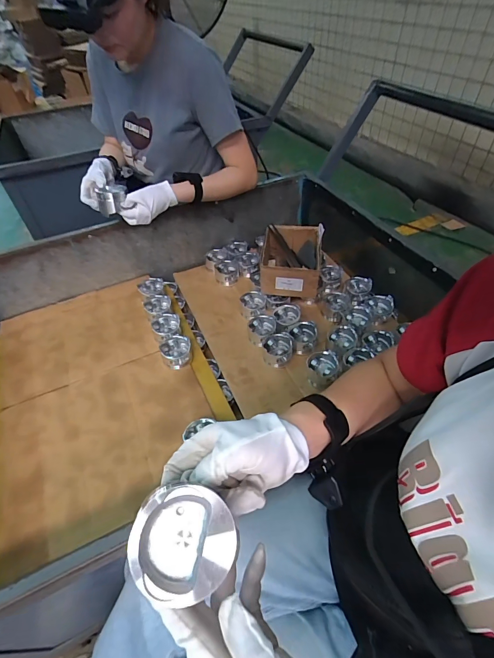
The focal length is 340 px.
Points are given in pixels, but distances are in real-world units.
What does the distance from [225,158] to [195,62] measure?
0.210 metres

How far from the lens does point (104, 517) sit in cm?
61.3

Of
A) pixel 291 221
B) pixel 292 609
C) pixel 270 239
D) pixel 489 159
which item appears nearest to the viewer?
pixel 292 609

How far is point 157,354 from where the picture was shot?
83.9 cm

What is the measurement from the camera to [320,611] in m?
0.441

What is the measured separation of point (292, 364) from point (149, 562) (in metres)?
0.617

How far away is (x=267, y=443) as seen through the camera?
28.4 centimetres

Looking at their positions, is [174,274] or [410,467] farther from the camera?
[174,274]

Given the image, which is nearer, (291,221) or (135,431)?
(135,431)

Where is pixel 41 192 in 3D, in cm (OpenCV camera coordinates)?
(-78.4, -52.0, 129.4)

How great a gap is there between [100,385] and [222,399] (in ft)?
0.957

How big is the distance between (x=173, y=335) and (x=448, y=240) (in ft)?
5.582

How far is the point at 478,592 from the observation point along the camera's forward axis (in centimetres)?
21.2

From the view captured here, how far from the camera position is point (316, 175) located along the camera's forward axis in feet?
3.597

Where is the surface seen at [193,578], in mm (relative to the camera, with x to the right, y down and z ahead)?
(-37, 170, 230)

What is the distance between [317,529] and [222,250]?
2.736ft

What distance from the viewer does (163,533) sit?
242mm

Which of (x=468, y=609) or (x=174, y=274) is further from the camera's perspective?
(x=174, y=274)

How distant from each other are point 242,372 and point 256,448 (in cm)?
53.4

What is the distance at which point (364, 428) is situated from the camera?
37.8 centimetres

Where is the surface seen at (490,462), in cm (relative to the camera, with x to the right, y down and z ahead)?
(16.1, 8.9, 22.5)

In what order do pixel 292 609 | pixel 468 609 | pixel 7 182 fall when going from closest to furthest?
pixel 468 609
pixel 292 609
pixel 7 182

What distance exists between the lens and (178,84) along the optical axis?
834 millimetres
